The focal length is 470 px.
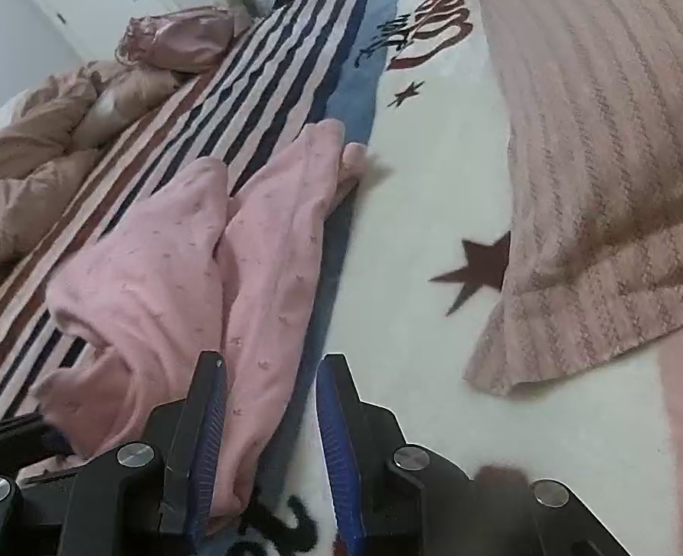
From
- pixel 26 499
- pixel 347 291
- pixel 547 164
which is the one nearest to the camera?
pixel 26 499

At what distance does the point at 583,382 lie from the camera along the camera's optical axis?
153 mm

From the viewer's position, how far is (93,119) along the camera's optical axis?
40.60 inches

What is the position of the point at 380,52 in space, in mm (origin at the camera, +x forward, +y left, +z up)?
(514, -53, 264)

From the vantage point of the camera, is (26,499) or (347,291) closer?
(26,499)

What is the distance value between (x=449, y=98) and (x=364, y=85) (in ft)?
0.47

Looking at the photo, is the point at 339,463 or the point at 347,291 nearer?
the point at 339,463

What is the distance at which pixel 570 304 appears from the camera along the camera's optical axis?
0.537 feet

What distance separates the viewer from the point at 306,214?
30.7 cm

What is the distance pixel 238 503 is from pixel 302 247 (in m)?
0.15

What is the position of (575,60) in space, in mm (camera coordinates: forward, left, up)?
(175, -108, 92)

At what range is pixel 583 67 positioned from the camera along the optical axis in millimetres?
169

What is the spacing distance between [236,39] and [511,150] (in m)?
1.11

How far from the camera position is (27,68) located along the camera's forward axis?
8.423 ft

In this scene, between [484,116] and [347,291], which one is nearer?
[347,291]

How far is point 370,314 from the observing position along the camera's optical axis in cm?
24.8

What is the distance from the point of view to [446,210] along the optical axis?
0.885 feet

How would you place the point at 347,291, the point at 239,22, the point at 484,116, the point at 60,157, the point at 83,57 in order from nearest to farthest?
the point at 347,291, the point at 484,116, the point at 60,157, the point at 239,22, the point at 83,57

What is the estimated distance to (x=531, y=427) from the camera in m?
0.16

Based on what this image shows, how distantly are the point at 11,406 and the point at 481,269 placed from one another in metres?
0.45

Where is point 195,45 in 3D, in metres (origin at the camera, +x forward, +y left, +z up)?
(1.023, 0.346, 0.575)

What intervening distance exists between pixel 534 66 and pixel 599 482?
0.19m

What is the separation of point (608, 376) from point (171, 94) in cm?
116.5
